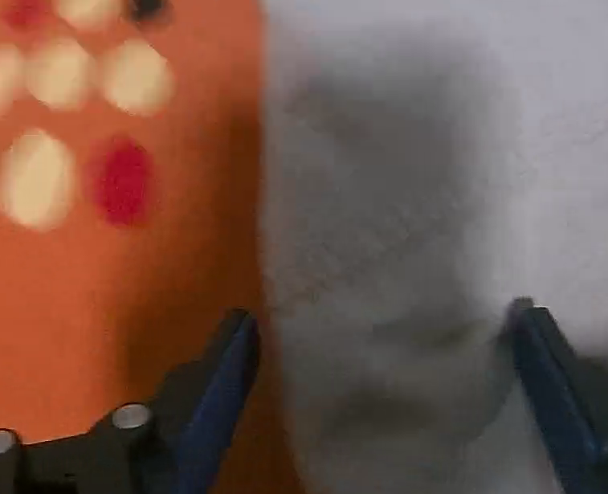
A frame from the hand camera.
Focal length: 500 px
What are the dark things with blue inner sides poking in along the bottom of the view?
the gripper's fingers
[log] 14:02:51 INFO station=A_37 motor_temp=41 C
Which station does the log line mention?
A_37
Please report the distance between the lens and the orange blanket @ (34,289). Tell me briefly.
That's 159 mm.
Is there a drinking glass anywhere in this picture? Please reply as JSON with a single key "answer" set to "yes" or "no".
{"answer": "no"}
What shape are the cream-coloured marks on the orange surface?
rounded ovals
